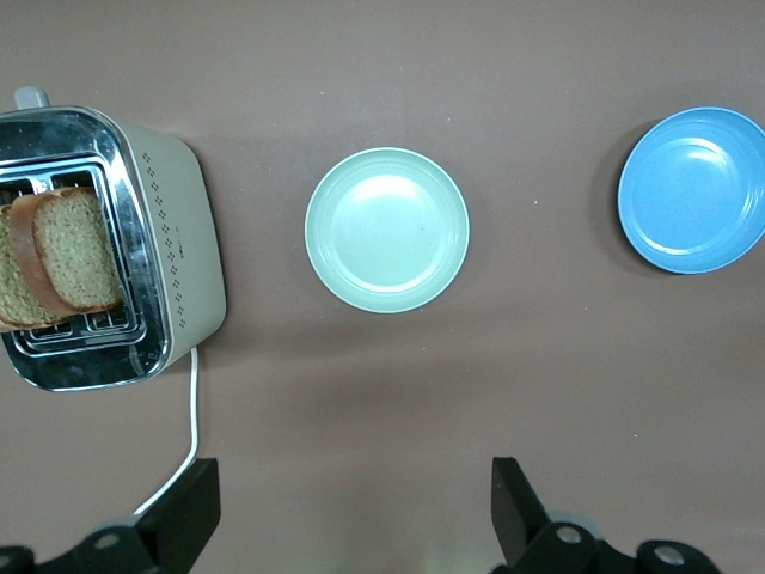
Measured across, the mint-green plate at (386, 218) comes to 0.198 metres.
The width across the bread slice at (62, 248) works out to 0.076 metres.
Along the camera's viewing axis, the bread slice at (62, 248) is 0.374 metres out.
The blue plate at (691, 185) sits 0.570 metres from the camera.
